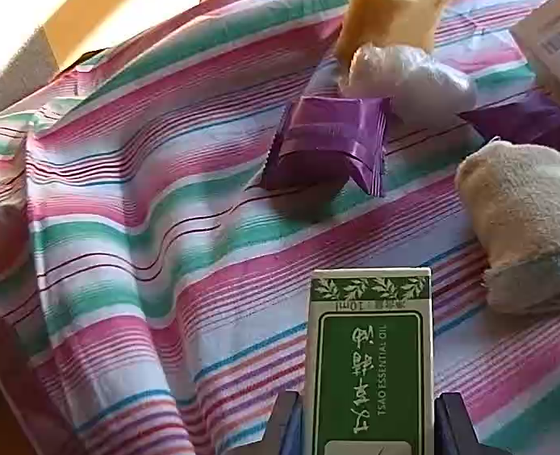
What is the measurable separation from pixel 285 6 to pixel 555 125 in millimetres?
196

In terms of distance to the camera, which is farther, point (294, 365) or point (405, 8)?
point (405, 8)

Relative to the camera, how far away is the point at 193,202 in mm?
251

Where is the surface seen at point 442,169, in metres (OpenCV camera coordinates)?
(0.084, -0.032, 0.248)

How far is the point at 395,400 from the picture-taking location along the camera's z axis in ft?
0.35

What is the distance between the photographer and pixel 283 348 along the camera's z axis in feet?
0.63

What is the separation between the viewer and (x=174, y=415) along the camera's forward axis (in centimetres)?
18.4

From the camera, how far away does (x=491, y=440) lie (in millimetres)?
156

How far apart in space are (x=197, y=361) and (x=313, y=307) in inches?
3.58

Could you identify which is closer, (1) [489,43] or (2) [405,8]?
(2) [405,8]

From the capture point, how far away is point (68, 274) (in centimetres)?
22.2

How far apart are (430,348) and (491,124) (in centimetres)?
17.1

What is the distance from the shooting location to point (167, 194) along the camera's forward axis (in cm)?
26.1

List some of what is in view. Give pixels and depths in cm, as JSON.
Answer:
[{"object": "striped tablecloth", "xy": [177, 227], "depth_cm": 24.2}, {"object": "green-and-white essential oil box", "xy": [369, 356], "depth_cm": 11.4}]

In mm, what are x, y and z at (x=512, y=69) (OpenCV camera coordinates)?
(155, -113, 304)

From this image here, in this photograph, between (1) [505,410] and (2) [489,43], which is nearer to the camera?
(1) [505,410]

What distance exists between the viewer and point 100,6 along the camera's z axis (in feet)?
2.46

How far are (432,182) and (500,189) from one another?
0.189 ft
